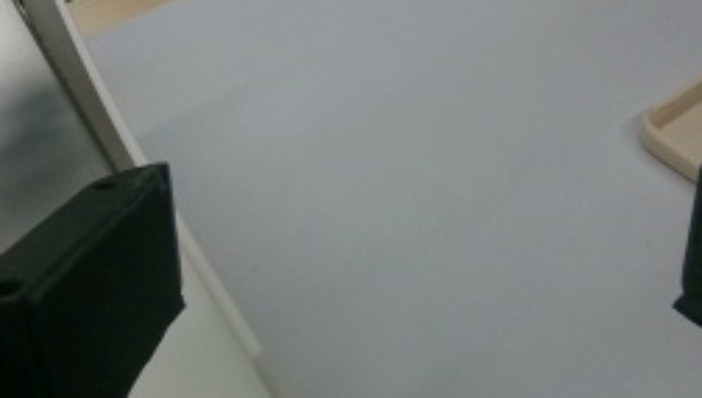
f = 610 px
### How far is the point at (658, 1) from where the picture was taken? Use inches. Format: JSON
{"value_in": 13}

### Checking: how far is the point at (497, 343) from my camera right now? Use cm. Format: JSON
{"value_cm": 22}

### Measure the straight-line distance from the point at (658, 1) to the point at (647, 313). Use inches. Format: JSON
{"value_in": 8}

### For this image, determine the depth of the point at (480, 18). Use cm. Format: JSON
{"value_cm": 35}

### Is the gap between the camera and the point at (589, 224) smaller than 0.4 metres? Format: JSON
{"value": true}

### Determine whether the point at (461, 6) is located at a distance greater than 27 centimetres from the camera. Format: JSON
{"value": true}

